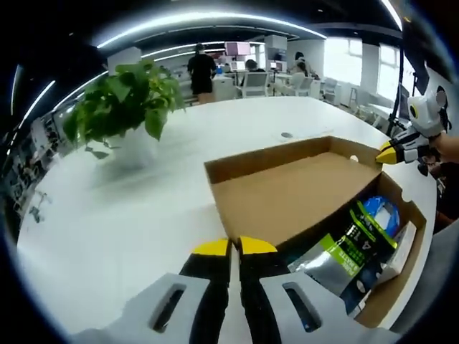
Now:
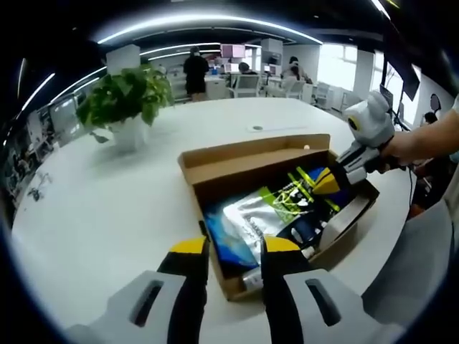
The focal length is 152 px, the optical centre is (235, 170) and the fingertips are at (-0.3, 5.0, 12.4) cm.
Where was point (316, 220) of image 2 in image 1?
[377, 263]
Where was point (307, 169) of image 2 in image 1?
[363, 199]
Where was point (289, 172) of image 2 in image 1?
[350, 209]
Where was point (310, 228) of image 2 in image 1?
[371, 274]
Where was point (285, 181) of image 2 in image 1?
[346, 223]
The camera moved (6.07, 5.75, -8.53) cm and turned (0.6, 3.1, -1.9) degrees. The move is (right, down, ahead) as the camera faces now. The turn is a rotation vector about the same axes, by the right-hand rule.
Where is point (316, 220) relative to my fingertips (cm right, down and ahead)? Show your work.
In image 1: (377, 263)
Lens distortion: too large to triangulate
Depth by eye ≈ 19.8 cm
Right of the camera ≈ 12.4 cm
Down from the camera ≈ 7.5 cm
Offset = (right, down, depth) − fingertips = (12.4, 7.5, 19.8) − (-0.3, 5.0, 12.4) = (12.7, 2.5, 7.4) cm
Between the fingers? no
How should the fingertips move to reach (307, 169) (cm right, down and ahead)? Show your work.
In image 1: (363, 199)
Lens distortion: too large to triangulate
Depth by eye ≈ 28.1 cm
Right of the camera ≈ 14.5 cm
Down from the camera ≈ -0.3 cm
Offset = (right, down, depth) − fingertips = (14.5, -0.3, 28.1) − (-0.3, 5.0, 12.4) = (14.8, -5.3, 15.7) cm
Between the fingers? no
